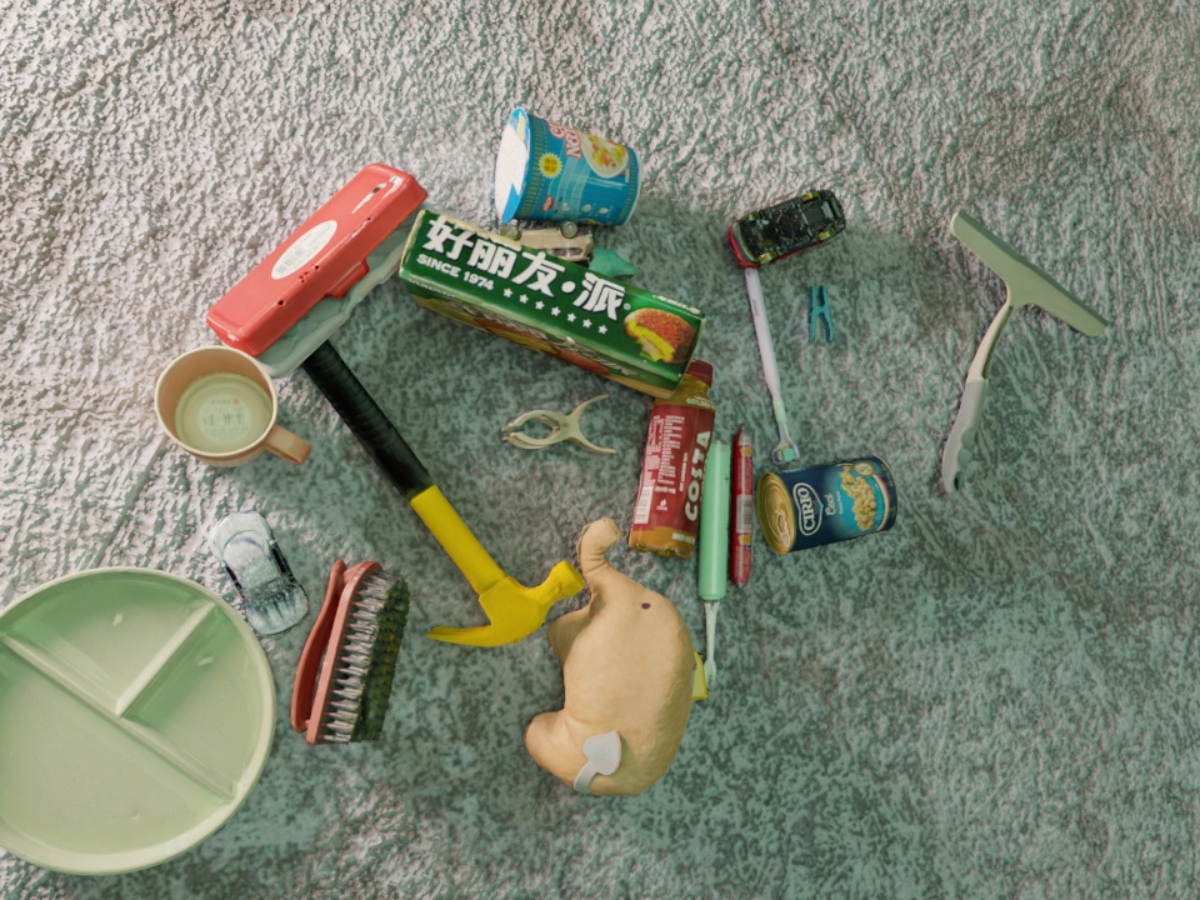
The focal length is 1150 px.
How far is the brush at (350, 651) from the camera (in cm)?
91.6
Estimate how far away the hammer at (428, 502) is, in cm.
94.6
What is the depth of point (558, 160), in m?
0.953
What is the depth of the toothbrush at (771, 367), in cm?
107.7
